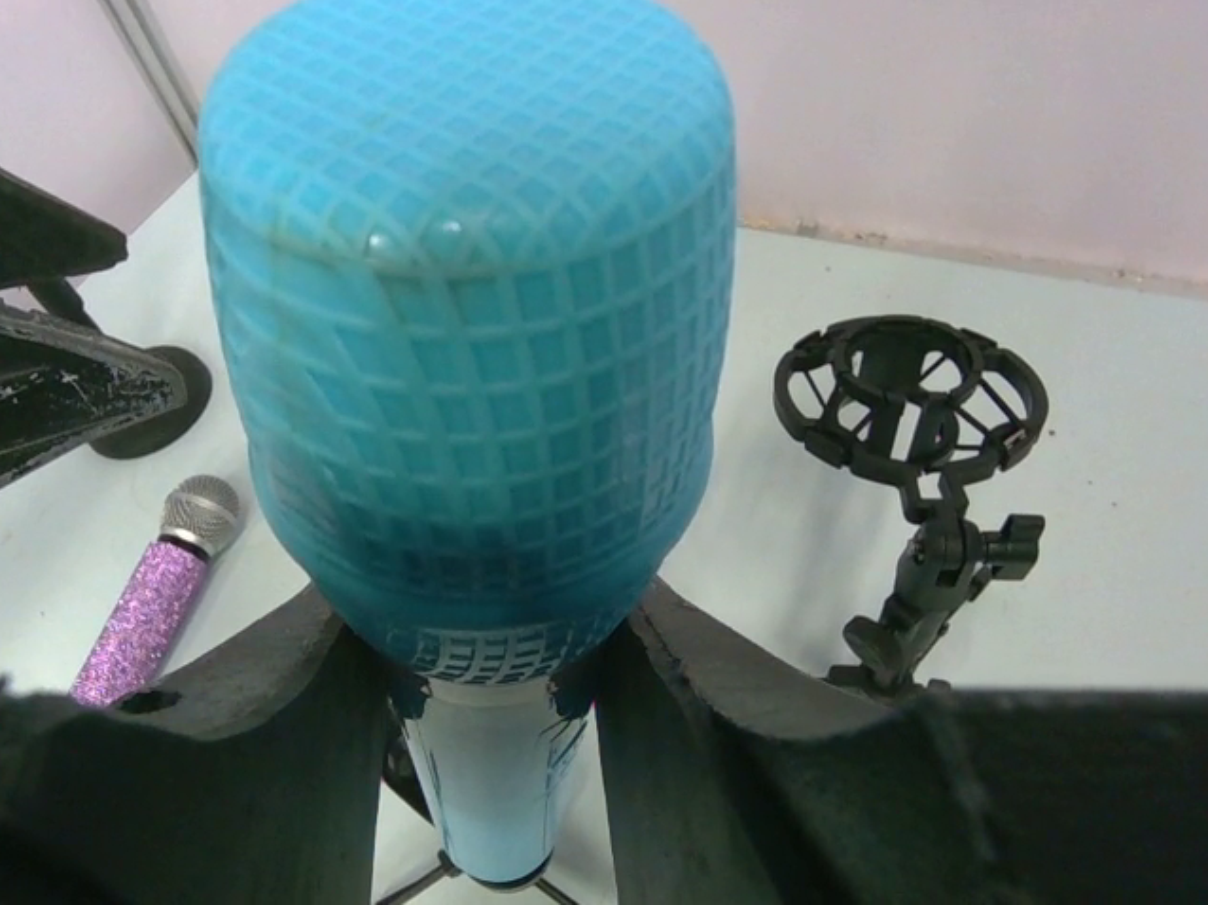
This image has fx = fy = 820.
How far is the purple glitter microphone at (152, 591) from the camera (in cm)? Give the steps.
True size ≈ 4.2 cm
Opposite edges: (130, 580), (191, 610)
Size in the image = √((191 - 130)² + (610 - 580)²) = 68 px
Distance from the camera = focal length · true size / size in the image = 820 · 4.2 / 68 = 50.6 cm
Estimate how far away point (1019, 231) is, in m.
0.574
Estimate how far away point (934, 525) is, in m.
0.262
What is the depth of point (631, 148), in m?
0.058
